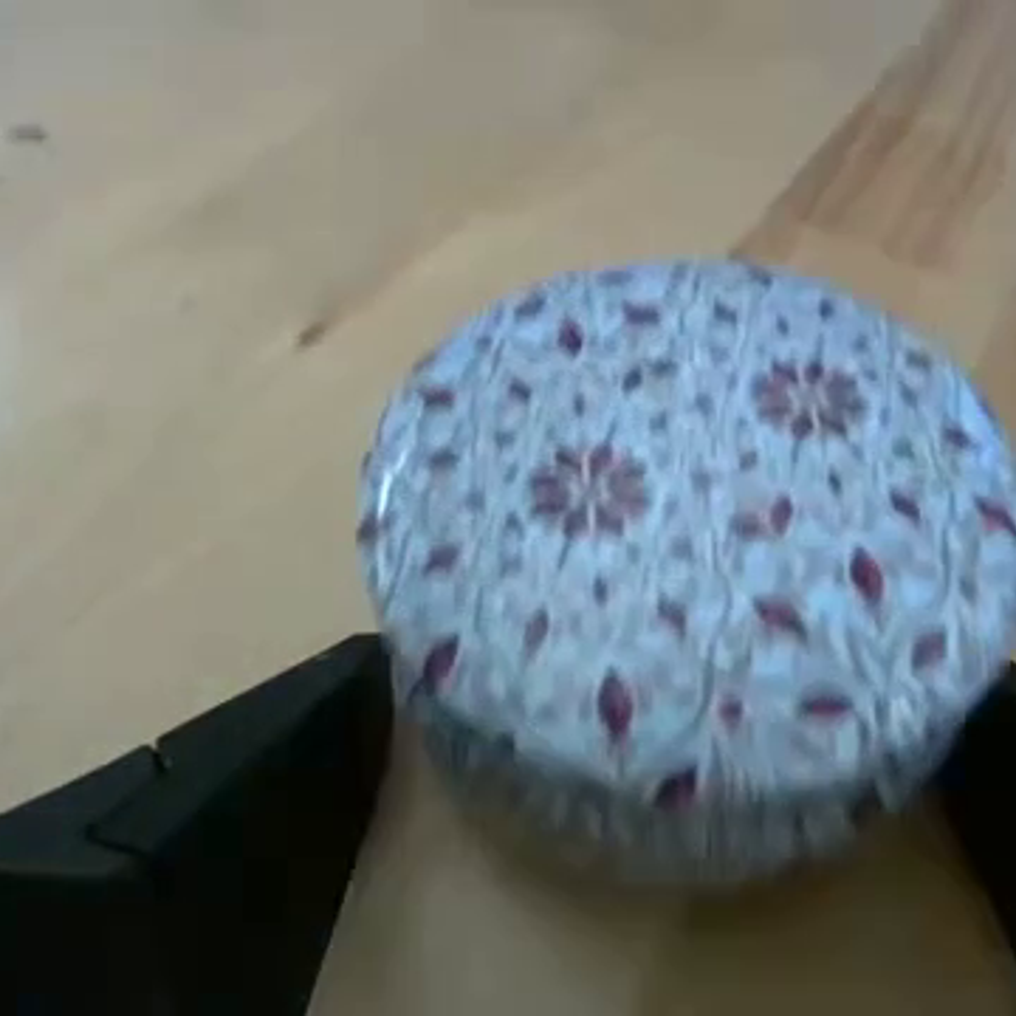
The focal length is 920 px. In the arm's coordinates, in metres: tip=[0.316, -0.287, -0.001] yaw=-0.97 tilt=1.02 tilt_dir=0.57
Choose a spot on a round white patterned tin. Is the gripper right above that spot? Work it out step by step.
Round white patterned tin: pixel (698, 551)
Spot straight below the gripper: (652, 676)
Error right in the image ≈ 0.000 m
Error up in the image ≈ -0.006 m, after correcting for the viewing angle (in raw pixels, the point is above the landing spot)
Image right, in the arm's axes = (cos(yaw), sin(yaw)) = (cos(-0.97), sin(-0.97)) = (0.565, -0.825)
Image up, in the arm's axes = (-sin(yaw), cos(yaw)) = (0.825, 0.565)
Move = error right × image right + error up × image up = 0.000 × (0.565, -0.825) + (-0.006) × (0.825, 0.565) = (-0.005, -0.003) m
Target = tip + move = (0.316, -0.287) + (-0.005, -0.003) = (0.311, -0.290) m
Distance to move = √((-0.005)² + (-0.003)²) = 0.006 m
Lined up (within 0.02 m)? 0.006 < 0.02, so yes
